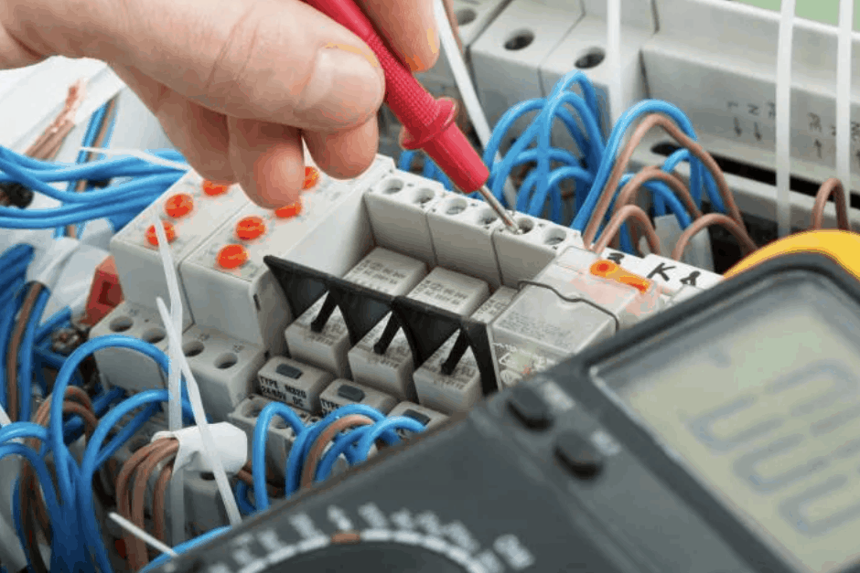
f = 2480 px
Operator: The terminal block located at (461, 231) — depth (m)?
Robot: 0.654 metres
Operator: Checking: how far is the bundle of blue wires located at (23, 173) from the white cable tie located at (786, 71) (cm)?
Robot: 21.2 centimetres
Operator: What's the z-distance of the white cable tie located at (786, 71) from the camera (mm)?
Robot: 687 millimetres
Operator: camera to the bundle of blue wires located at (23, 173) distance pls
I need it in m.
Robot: 0.684 metres
